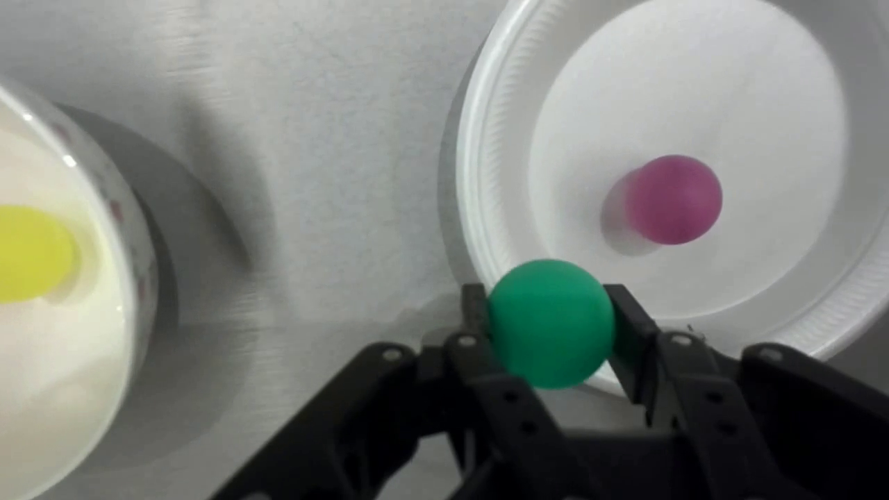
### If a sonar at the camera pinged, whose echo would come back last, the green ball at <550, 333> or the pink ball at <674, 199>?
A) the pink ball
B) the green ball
A

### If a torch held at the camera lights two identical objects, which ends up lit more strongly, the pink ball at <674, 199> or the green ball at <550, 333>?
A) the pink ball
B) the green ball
B

